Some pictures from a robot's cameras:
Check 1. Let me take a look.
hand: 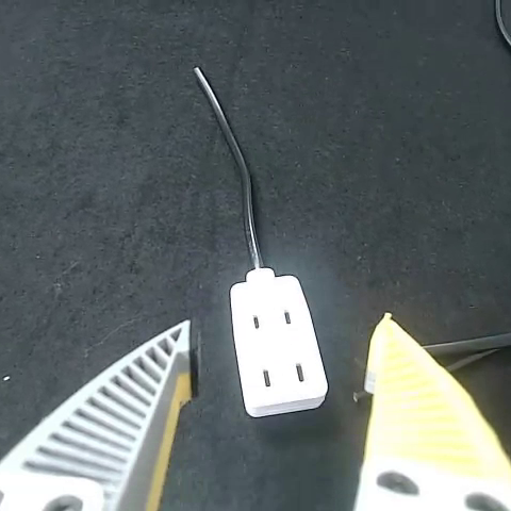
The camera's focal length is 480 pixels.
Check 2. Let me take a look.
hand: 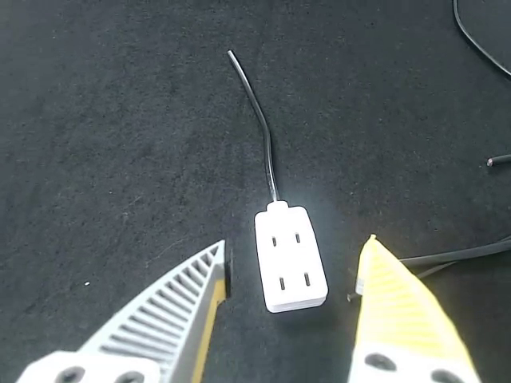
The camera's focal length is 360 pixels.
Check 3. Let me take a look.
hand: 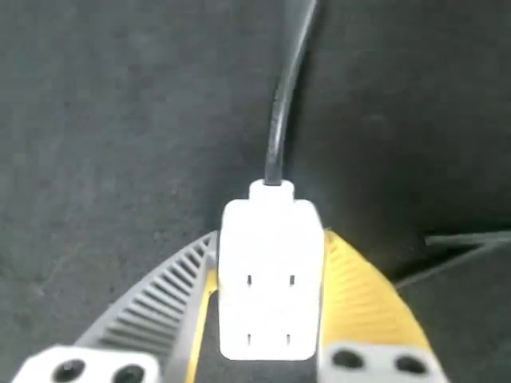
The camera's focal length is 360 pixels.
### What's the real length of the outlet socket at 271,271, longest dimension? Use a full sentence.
The actual length of the outlet socket at 271,271 is close to 5.0 centimeters.

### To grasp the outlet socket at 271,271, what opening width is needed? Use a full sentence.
The outlet socket at 271,271 is roughly 2.7 centimeters across.

